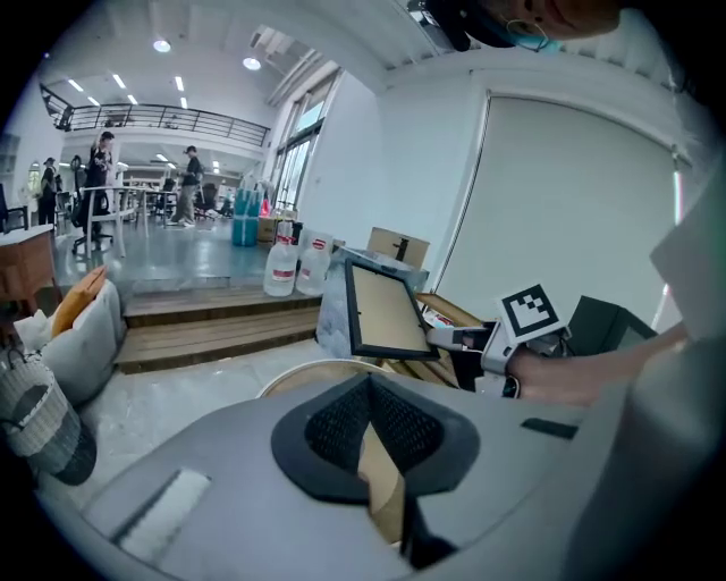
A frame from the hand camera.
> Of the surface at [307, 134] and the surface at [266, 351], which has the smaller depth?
surface at [266, 351]
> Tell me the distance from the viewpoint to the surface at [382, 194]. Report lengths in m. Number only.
1.48
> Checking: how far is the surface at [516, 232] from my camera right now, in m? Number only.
0.97
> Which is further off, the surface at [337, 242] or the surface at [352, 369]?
surface at [337, 242]
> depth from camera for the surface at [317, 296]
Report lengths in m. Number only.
1.69
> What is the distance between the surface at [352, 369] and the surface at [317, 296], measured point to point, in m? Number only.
1.15
